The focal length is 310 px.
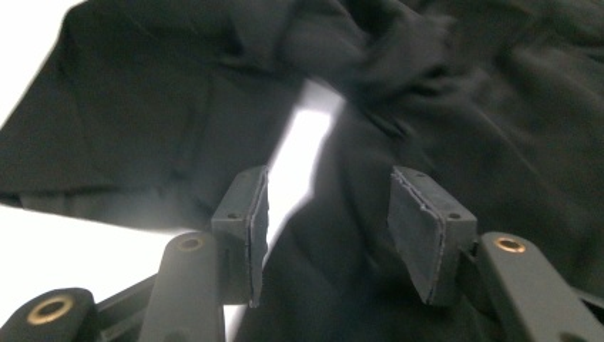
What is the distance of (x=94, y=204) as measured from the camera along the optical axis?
0.491ft

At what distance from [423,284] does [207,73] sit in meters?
0.155

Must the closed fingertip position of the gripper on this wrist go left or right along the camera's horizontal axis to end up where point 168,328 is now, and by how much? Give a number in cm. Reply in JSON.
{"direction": "left", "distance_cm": 2.9}

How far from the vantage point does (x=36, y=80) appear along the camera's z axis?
7.22 inches

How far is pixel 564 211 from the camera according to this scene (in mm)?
125

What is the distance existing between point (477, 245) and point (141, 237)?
0.132m

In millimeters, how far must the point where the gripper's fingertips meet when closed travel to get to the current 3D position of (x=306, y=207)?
30

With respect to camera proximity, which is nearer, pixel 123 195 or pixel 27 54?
pixel 123 195

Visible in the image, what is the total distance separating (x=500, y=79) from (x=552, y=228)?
9.7 cm

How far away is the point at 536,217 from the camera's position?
0.125m

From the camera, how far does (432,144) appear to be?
155 mm

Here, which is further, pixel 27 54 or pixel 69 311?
pixel 27 54

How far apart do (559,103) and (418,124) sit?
0.079 m

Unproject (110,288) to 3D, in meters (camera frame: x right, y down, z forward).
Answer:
(-0.085, 0.052, 0.136)

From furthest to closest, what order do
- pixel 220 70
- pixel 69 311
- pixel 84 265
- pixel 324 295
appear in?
1. pixel 220 70
2. pixel 84 265
3. pixel 324 295
4. pixel 69 311

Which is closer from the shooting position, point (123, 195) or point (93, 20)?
point (123, 195)

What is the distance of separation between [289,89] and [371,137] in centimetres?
5.3

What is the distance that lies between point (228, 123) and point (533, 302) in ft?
0.477

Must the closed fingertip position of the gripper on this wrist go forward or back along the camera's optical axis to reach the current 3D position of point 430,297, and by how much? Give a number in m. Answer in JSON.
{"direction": "back", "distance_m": 0.040}

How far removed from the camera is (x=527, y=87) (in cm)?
17.5

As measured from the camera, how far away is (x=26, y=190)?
152 mm

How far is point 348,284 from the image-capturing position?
0.115 m

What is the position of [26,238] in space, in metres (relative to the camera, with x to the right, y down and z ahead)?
(-0.133, 0.033, 0.148)

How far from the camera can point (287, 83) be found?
0.572ft

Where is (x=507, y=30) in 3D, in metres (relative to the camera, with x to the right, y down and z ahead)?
(0.130, -0.088, 0.194)

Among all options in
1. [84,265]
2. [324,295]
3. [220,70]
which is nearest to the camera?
[324,295]

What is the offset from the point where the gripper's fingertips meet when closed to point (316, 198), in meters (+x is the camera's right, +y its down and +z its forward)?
(-0.002, 0.006, 0.029)
